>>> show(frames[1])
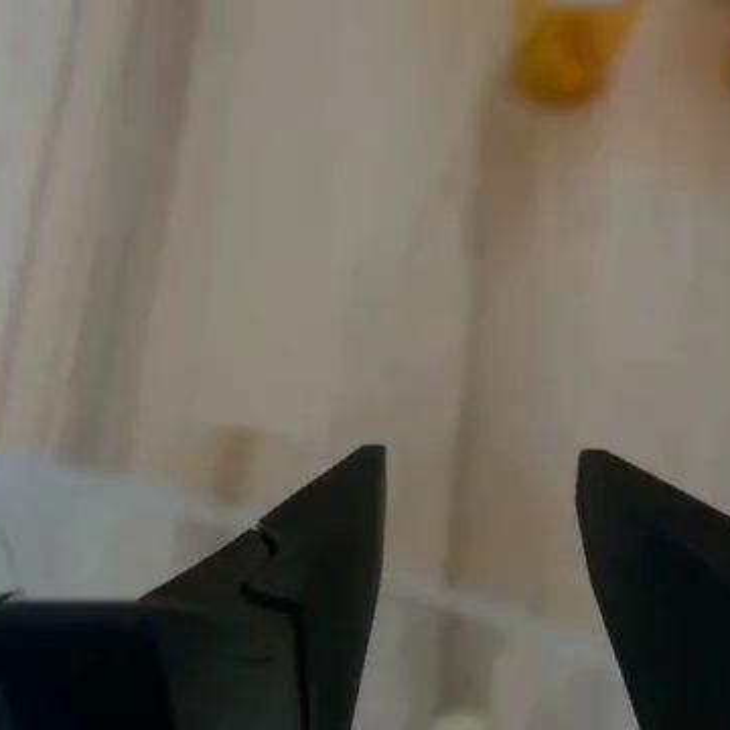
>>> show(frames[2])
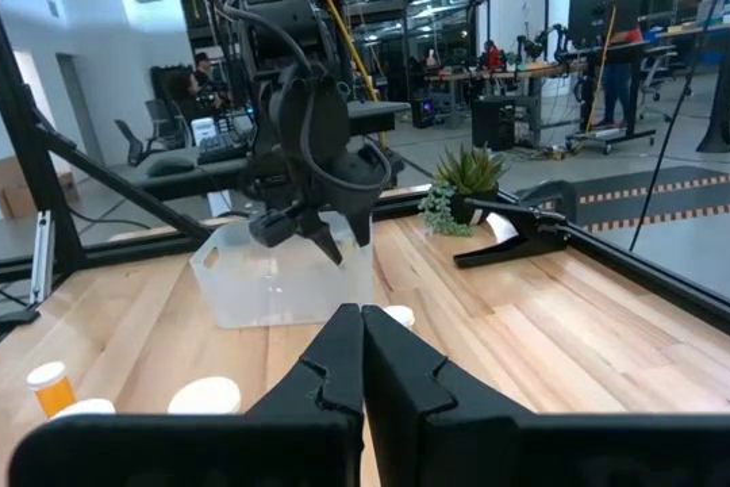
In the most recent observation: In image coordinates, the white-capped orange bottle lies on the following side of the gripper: left.
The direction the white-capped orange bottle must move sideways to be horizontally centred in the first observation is left.
